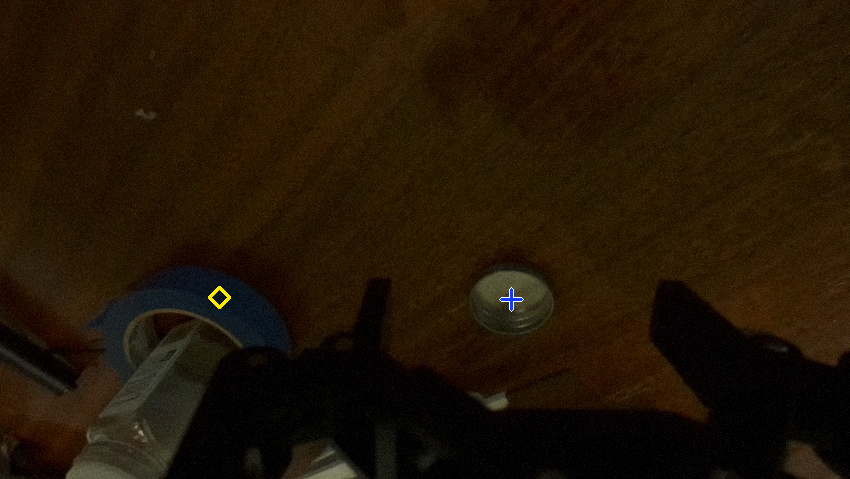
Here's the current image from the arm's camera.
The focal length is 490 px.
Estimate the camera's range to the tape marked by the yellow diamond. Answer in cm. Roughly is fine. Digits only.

27

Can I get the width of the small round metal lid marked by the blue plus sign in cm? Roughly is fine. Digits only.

5

